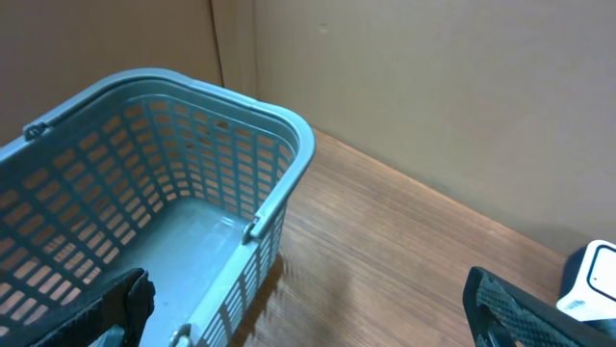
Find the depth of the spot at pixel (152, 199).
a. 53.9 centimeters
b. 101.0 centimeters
a. 53.9 centimeters
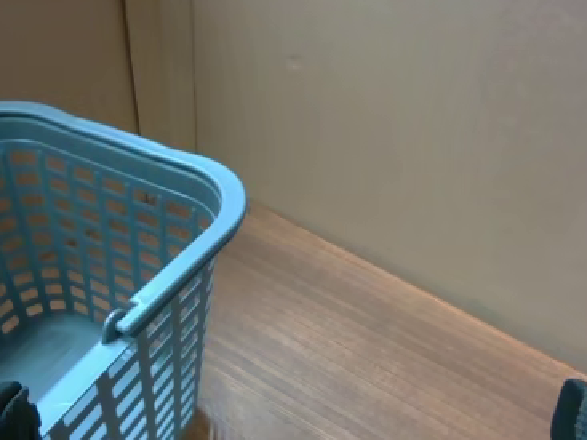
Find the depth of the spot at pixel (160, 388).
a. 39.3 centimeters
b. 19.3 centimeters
a. 39.3 centimeters
